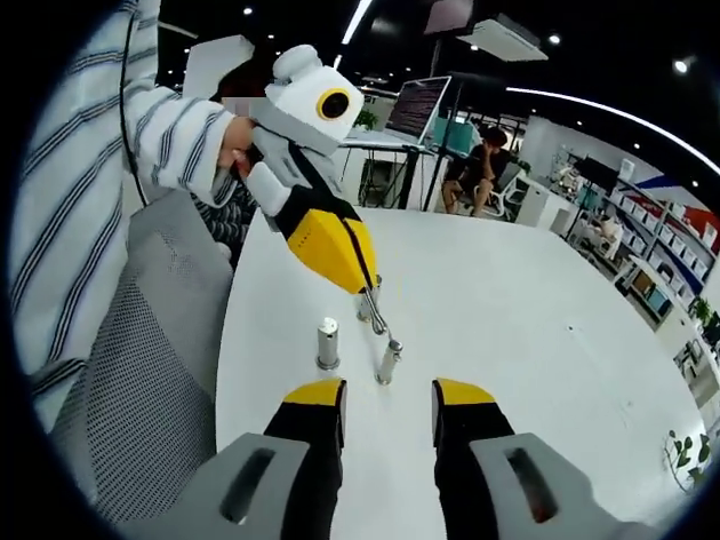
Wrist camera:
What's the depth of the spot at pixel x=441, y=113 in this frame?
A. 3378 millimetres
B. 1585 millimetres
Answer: B
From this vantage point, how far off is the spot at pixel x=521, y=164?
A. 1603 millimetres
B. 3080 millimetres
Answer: B
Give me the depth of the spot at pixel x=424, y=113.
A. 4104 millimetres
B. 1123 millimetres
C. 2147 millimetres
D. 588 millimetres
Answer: D
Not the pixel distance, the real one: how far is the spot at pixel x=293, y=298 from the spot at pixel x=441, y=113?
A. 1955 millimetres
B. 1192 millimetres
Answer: A
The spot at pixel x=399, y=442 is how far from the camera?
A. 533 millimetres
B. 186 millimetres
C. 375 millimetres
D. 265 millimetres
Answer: B
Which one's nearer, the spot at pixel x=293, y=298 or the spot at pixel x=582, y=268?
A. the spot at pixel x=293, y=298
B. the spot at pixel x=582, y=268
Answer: A
